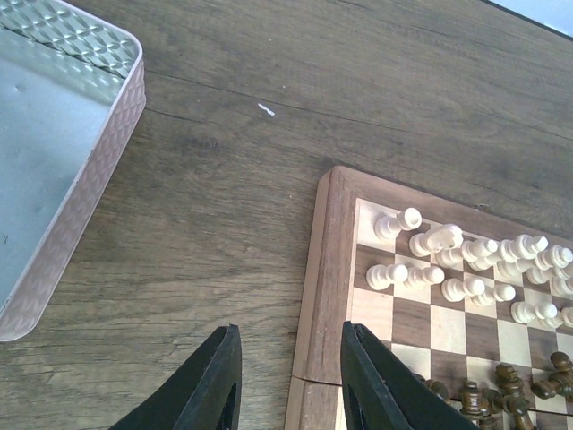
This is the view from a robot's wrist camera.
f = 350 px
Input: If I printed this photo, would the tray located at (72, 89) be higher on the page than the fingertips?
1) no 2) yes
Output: 2
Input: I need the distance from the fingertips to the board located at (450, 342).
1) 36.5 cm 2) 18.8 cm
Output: 2
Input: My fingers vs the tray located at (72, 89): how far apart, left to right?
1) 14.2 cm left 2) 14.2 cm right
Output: 1
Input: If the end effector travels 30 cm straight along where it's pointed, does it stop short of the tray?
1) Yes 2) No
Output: 2
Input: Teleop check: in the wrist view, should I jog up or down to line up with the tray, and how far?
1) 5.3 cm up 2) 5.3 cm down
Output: 1
